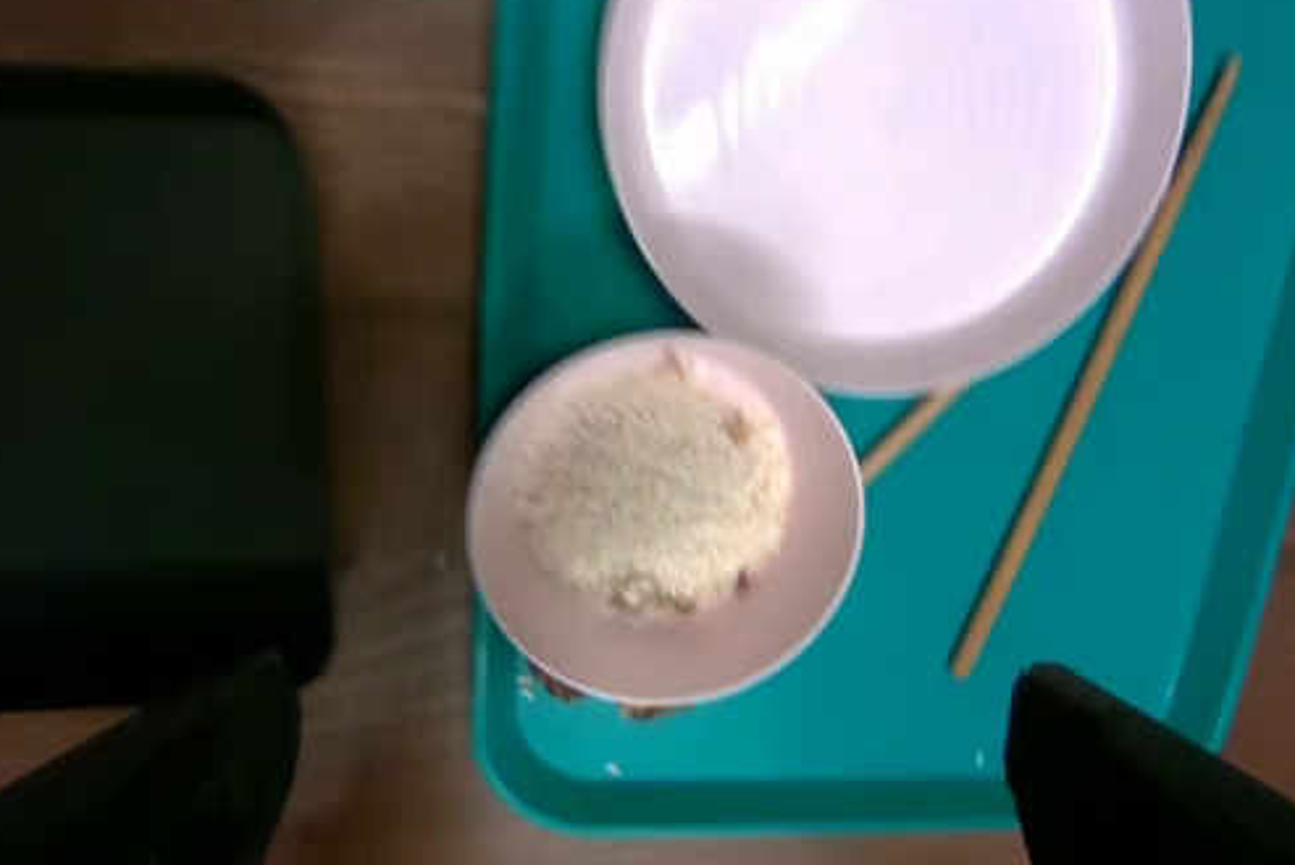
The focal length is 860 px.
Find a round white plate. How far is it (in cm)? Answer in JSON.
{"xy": [897, 85], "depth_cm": 27.6}
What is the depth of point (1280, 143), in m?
0.300
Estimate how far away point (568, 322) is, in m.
0.286
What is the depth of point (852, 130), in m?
0.278
